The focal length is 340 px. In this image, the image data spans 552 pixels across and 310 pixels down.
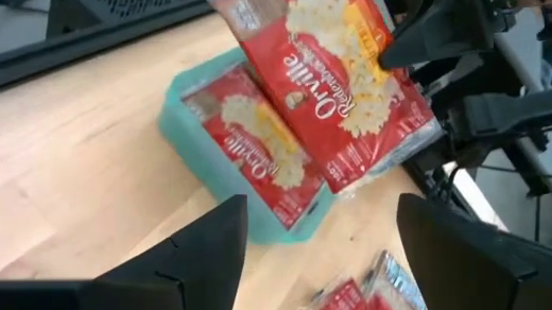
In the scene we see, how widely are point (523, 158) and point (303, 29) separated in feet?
2.710

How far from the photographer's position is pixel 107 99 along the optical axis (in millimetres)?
321

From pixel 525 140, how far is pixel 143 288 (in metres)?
0.979

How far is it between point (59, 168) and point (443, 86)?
713 mm

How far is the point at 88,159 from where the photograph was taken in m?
0.293

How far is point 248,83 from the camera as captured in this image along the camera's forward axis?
33.8cm

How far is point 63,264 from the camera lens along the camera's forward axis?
257mm

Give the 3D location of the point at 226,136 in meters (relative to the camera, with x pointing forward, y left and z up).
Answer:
(0.301, 0.042, 0.016)

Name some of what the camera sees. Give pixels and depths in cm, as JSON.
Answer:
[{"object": "basket", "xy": [189, 131], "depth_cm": 30.3}]

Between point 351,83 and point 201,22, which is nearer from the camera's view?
point 351,83

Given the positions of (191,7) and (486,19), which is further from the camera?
(191,7)

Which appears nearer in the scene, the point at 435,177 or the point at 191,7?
the point at 191,7

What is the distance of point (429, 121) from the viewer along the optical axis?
258mm

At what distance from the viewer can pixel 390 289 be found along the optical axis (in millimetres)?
429

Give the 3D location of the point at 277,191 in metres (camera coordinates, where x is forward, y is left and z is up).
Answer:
(0.314, -0.002, -0.033)

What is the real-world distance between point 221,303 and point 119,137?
27.1cm

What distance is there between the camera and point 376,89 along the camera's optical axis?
25.3 cm

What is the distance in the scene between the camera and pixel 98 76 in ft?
1.060
